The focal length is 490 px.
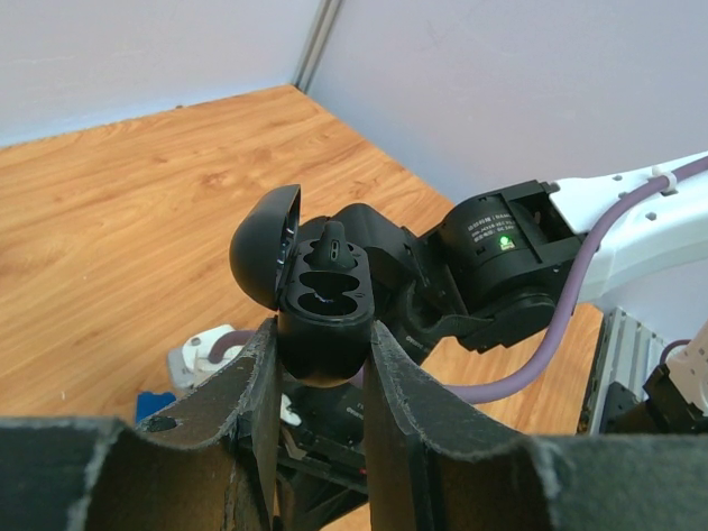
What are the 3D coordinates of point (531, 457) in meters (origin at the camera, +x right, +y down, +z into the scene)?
(0.013, 0.015, 0.037)

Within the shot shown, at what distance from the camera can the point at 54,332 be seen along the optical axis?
0.404 meters

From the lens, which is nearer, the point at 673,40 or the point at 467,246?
the point at 467,246

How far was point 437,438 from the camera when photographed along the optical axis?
7.0 centimetres

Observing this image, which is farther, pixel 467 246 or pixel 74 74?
pixel 74 74

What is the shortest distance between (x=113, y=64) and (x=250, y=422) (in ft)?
2.144

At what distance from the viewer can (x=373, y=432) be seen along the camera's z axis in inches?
4.25

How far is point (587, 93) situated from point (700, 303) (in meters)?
0.383

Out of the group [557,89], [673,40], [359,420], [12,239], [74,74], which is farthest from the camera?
[557,89]

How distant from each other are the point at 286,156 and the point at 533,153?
0.412 metres

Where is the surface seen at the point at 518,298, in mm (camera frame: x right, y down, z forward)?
(87, 17, 261)

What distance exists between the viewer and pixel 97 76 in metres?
0.585

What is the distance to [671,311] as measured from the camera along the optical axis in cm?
82.6

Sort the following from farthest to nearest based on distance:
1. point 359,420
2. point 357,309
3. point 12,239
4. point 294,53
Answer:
1. point 294,53
2. point 12,239
3. point 359,420
4. point 357,309

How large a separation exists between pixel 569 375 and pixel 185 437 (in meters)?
0.695

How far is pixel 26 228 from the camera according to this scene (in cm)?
46.4

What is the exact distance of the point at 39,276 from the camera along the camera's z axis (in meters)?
0.436

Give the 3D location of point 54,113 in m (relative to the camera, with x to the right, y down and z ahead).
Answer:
(-0.364, -0.184, 0.569)

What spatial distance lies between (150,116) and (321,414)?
1.844ft

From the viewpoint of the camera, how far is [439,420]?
0.079 metres

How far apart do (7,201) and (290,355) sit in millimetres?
502

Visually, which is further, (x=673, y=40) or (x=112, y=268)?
(x=673, y=40)

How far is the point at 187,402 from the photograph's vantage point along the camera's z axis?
0.085 m
